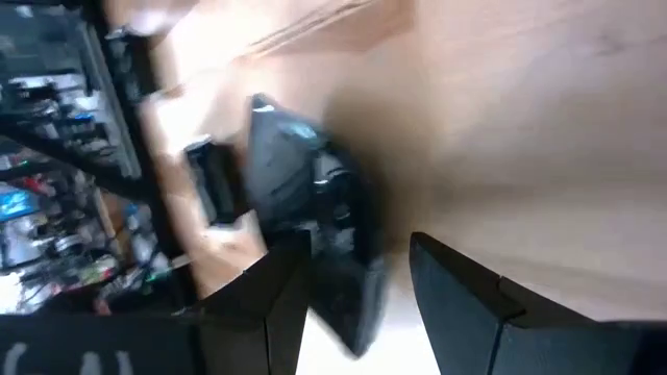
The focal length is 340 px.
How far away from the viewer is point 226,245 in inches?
11.10

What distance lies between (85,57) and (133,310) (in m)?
0.293

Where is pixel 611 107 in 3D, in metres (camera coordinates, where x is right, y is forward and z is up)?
(0.057, 0.069, 0.017)

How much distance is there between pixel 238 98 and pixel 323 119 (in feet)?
0.246

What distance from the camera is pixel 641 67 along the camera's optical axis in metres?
0.064

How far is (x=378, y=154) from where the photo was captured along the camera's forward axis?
0.398 ft

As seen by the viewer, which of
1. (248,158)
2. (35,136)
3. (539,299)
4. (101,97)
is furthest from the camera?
(101,97)

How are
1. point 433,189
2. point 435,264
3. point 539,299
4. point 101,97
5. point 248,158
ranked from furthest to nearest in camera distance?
point 101,97 → point 248,158 → point 433,189 → point 435,264 → point 539,299

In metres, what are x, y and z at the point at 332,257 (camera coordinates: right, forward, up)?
(-0.001, 0.123, -0.025)

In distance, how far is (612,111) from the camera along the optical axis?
0.069 meters

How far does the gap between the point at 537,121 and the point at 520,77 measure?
1.1 cm

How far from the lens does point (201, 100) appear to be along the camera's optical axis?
0.232m

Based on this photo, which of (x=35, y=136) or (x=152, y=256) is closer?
(x=35, y=136)

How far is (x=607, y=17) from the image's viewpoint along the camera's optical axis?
6.5 cm

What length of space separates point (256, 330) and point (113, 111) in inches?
16.71

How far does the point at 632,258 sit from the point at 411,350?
0.297 feet

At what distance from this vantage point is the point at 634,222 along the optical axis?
2.80 inches

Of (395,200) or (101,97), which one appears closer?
(395,200)

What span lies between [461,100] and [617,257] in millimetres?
52

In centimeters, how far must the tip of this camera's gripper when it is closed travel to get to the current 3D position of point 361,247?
0.8

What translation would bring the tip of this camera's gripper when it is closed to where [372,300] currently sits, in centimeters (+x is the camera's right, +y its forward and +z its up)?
(0.3, 1.0, -2.0)

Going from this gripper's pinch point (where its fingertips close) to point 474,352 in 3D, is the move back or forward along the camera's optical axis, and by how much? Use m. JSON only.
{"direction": "back", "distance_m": 0.041}

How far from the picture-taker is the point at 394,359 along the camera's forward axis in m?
0.151

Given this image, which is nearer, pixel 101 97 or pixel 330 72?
pixel 330 72

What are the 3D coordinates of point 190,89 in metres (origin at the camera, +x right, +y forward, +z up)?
(-0.104, 0.241, 0.073)

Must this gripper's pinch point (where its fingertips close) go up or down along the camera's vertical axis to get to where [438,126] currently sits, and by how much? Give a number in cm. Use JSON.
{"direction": "up", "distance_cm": 3.8}

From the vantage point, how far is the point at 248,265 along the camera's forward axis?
0.840ft
